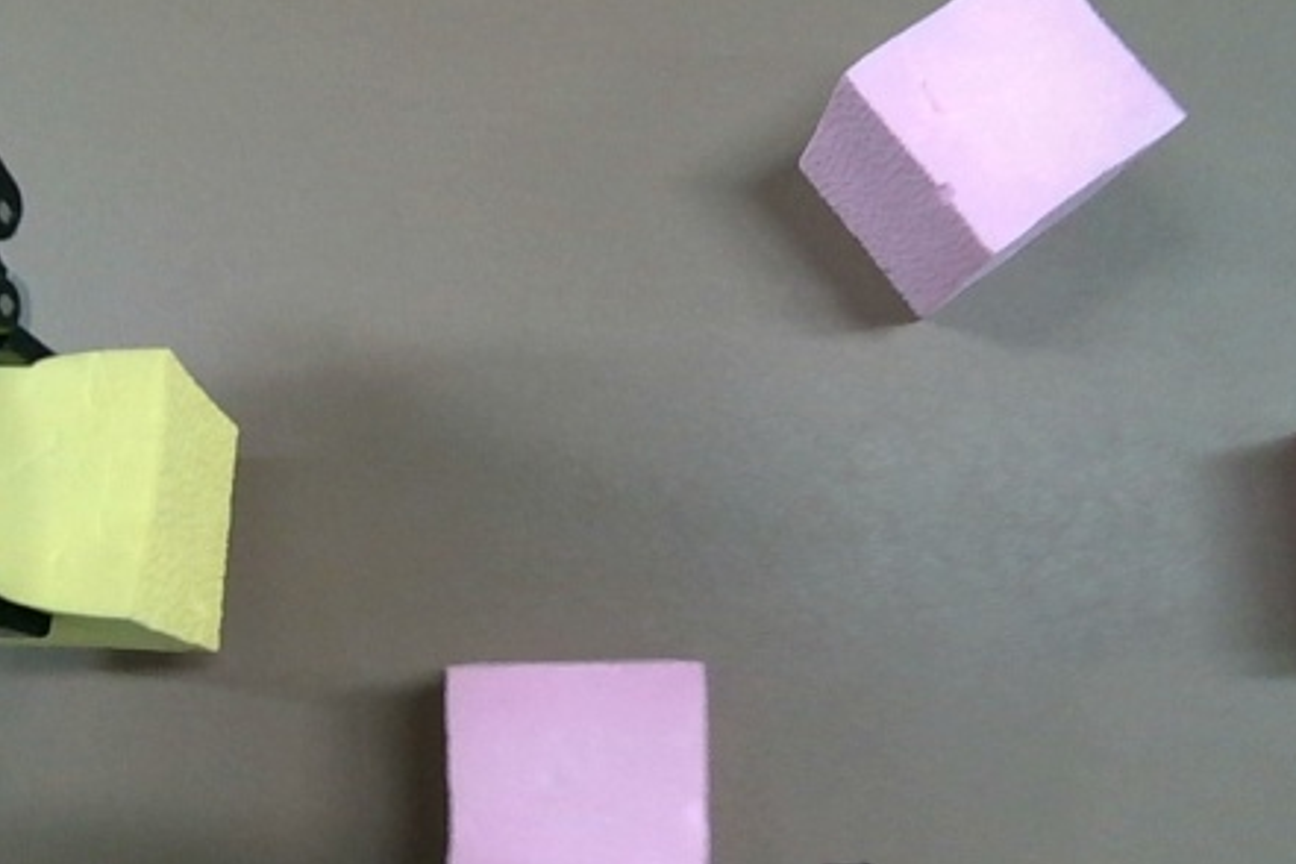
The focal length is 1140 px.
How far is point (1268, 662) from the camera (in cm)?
31.9
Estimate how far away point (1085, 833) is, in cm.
31.2
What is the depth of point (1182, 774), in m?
0.31
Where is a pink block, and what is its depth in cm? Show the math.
Position in the image: (974, 127)
Opposite edges: (905, 32), (1056, 220)
Span in pixels = √((1056 - 905)² + (220 - 32)²) = 241 px
True span ≈ 6.1 cm
Depth = focal length × true span / span in pixels = 1140 × 6.1 / 241 = 28.9 cm
